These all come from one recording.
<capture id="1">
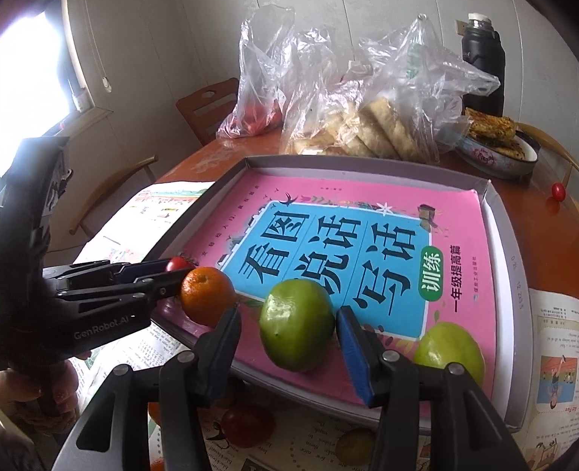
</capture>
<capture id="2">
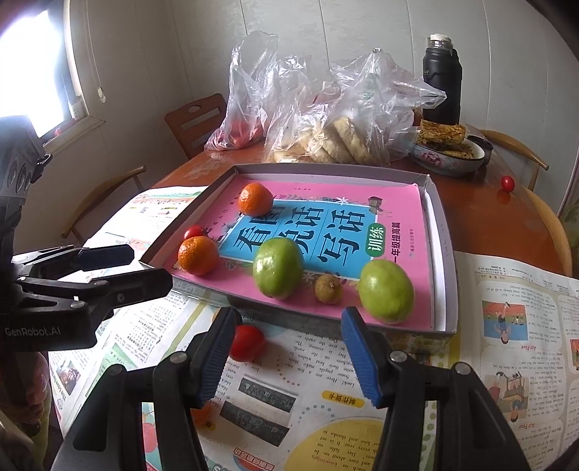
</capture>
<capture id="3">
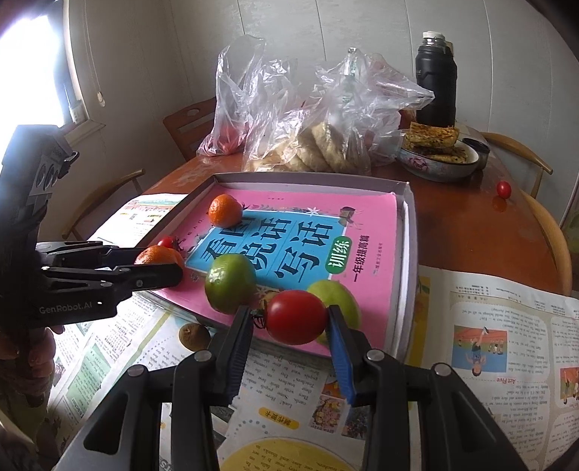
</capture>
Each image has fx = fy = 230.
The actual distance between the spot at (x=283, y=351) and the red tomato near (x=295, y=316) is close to 5.9 cm.
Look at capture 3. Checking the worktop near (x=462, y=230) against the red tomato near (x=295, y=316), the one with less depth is the red tomato.
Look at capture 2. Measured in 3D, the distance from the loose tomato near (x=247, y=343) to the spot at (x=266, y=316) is 2.9 cm.
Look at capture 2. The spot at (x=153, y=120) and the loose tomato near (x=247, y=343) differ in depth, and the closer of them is the loose tomato near (x=247, y=343).
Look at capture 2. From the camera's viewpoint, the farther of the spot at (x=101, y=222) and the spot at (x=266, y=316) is the spot at (x=101, y=222).
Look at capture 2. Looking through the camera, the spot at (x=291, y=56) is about 38.2 cm away.
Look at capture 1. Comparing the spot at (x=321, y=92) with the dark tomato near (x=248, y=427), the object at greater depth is the spot at (x=321, y=92).
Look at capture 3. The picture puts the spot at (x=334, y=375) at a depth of 14.6 cm.
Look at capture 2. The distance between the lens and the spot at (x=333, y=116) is 31.6 cm.
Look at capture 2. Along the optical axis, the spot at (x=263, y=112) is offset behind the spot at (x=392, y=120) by 18.4 cm.
